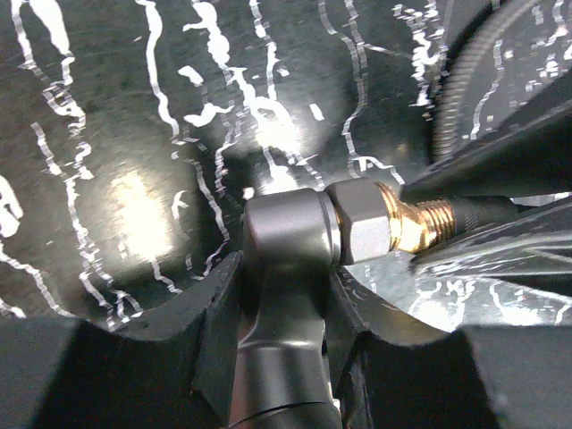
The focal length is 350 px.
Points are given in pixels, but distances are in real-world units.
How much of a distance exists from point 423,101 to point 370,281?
0.118 metres

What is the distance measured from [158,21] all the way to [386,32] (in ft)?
0.396

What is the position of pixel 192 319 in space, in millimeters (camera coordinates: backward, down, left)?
(-78, 23, 21)

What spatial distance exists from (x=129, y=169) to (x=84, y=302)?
79 millimetres

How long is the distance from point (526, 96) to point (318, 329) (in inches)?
8.32

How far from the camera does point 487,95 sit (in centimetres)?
21.8

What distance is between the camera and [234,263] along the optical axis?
13.1 cm

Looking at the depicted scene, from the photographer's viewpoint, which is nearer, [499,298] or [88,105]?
[88,105]

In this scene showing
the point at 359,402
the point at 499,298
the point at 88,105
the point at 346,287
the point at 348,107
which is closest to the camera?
the point at 359,402

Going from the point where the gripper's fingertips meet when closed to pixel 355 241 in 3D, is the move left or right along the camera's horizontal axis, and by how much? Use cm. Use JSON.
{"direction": "right", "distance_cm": 2.3}

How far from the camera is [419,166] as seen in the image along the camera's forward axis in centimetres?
22.0

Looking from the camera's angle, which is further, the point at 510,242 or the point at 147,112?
the point at 147,112

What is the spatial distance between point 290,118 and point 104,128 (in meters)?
0.095

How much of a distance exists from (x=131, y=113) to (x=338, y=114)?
0.361 feet

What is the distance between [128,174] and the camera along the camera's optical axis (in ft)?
0.592

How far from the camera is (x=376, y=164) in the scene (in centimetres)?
21.2

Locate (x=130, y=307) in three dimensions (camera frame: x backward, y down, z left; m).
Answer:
(-0.199, 0.051, 0.090)

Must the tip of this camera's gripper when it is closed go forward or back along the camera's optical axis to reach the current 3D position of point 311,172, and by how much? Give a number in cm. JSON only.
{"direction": "forward", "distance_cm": 5.5}

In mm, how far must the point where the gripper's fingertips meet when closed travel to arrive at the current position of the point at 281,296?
34

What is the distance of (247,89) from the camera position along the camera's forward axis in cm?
18.4

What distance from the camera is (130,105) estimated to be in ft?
0.565

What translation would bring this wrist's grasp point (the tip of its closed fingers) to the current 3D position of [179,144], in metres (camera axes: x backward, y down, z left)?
(-0.033, -0.058, 0.055)

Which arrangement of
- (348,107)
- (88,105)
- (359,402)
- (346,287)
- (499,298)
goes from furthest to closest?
(499,298) > (348,107) > (88,105) > (346,287) > (359,402)

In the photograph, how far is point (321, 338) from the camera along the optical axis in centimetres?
13.5

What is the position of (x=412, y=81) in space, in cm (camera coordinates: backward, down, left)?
(-20.4, -8.0, -7.4)

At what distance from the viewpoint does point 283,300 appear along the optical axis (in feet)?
0.385

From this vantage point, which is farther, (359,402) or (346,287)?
(346,287)
